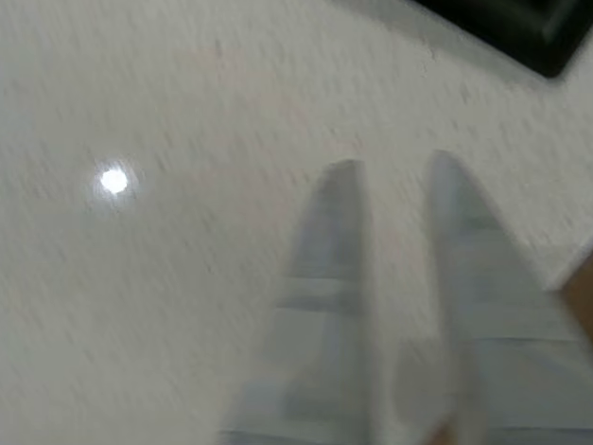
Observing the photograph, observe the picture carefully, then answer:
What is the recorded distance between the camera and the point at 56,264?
1.228ft

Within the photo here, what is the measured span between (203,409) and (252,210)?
13.8 centimetres

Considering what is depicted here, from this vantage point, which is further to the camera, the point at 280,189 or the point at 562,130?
the point at 280,189

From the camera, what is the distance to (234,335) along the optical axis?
0.365 m

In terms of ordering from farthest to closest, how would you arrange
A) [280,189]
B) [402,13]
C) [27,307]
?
[27,307] → [280,189] → [402,13]

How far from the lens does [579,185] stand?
0.291 metres

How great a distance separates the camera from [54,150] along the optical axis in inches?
13.71

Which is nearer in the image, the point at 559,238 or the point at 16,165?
the point at 559,238

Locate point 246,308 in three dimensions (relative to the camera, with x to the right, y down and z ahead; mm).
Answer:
(-28, 49, 357)

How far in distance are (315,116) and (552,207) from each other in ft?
0.416

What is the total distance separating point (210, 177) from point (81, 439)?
0.212 m

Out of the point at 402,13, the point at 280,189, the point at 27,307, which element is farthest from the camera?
the point at 27,307

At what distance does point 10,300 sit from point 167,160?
0.145 metres

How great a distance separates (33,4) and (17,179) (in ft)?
0.321

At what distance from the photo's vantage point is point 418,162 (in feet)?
1.006

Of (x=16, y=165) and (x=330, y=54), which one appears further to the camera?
(x=16, y=165)

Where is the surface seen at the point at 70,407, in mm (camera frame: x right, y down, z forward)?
(-146, 120, 411)

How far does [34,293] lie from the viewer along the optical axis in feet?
1.264

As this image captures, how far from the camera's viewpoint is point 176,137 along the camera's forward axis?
33.0cm

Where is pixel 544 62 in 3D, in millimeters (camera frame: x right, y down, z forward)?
(107, -69, 258)

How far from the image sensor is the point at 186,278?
359mm

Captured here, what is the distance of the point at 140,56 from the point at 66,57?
41 millimetres

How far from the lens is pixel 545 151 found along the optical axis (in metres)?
0.290
